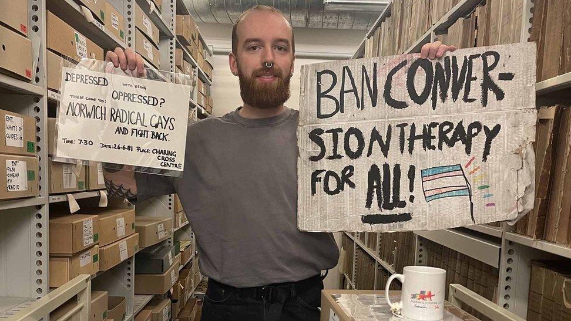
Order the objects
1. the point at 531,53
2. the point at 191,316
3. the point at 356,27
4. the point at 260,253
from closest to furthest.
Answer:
the point at 531,53
the point at 260,253
the point at 191,316
the point at 356,27

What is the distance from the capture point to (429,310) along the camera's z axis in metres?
0.71

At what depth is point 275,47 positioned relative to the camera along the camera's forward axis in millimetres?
1077

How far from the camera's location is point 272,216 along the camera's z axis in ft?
3.36

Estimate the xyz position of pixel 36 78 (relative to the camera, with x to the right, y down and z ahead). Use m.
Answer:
(-0.73, -0.24, 1.15)

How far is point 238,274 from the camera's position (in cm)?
102

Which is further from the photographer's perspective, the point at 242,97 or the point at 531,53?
the point at 242,97

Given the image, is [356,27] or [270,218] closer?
[270,218]

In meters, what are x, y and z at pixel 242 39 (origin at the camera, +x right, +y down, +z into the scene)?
(-0.12, -0.34, 1.10)

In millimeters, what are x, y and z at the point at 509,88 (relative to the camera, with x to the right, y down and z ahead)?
(476, -153, 828)

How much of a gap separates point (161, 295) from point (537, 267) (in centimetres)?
202

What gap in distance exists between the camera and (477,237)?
1.33 metres

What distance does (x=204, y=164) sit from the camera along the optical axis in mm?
1072

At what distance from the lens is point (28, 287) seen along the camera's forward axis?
46.6 inches

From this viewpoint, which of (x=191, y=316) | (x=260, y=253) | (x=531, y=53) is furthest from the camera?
(x=191, y=316)

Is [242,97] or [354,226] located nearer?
[354,226]

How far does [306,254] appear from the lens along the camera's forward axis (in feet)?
3.42

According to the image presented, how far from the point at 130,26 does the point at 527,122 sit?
1694 mm

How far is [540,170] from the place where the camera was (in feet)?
3.17

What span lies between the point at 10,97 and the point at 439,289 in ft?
4.14

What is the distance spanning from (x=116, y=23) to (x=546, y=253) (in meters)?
1.79

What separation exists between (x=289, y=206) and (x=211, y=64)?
3113mm

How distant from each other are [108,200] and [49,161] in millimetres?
722
